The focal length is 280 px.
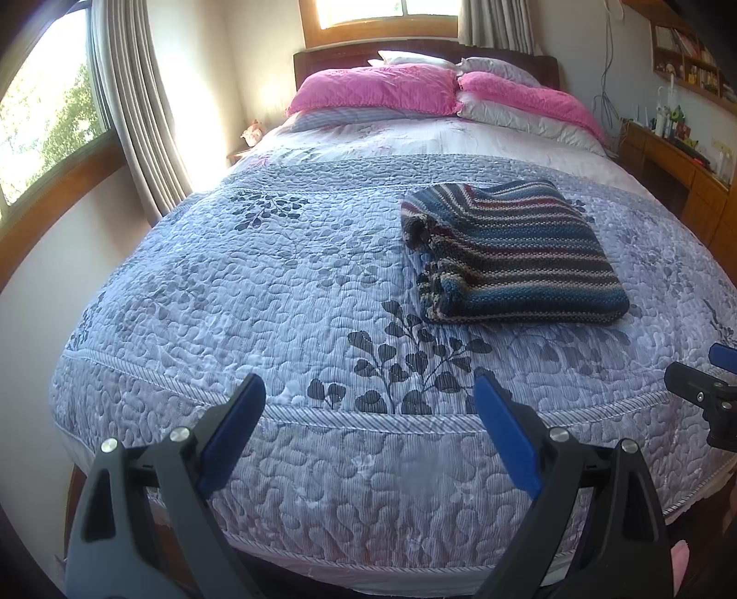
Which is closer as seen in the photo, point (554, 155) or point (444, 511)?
point (444, 511)

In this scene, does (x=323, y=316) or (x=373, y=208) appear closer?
(x=323, y=316)

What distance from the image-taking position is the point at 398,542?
0.548 ft

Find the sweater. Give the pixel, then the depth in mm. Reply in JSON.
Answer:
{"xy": [507, 251], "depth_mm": 300}

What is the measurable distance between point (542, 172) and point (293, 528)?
2.644ft

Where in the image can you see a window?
(46,111)

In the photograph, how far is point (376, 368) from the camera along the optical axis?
26.7cm

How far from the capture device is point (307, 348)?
29.3 cm

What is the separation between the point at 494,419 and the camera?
3.72 inches

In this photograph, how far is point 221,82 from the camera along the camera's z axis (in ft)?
4.471

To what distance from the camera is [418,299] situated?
0.335 meters

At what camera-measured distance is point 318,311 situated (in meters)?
0.330

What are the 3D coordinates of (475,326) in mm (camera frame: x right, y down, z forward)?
(116, 25, 295)

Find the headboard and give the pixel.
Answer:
[313, 60]

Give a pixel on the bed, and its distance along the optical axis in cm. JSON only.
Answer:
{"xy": [277, 286], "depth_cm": 37.5}

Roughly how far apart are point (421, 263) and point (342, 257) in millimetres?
116

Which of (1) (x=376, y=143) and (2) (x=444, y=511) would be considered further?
(1) (x=376, y=143)

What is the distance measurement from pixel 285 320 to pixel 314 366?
0.268ft

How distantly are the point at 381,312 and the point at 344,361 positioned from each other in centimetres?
7.5

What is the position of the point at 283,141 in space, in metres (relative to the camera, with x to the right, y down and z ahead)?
(-0.301, -0.569, 0.847)

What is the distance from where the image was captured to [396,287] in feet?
1.157
